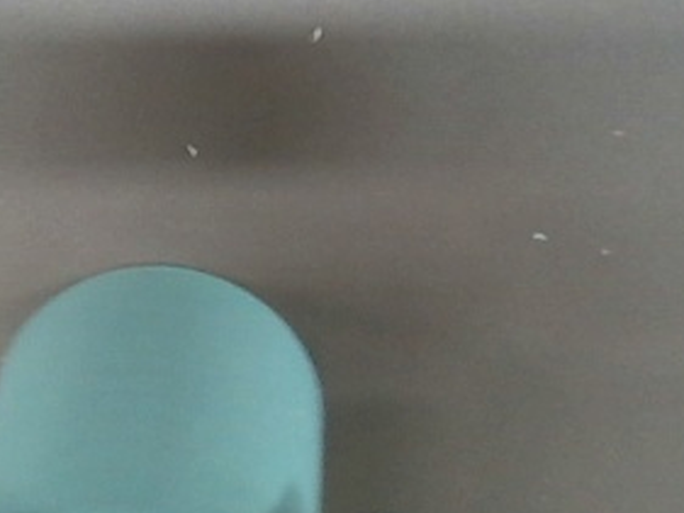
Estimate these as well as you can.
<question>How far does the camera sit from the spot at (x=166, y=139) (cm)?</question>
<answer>About 19.2 centimeters.</answer>
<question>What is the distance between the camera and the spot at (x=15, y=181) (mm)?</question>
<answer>About 191 millimeters.</answer>
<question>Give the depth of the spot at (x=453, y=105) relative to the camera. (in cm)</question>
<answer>About 19.7 centimeters.</answer>
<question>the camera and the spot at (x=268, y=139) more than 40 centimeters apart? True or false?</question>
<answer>False.</answer>
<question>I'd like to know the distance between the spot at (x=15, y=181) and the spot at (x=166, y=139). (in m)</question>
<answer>About 0.033 meters.</answer>
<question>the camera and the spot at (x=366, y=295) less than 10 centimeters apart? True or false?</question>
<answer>False.</answer>
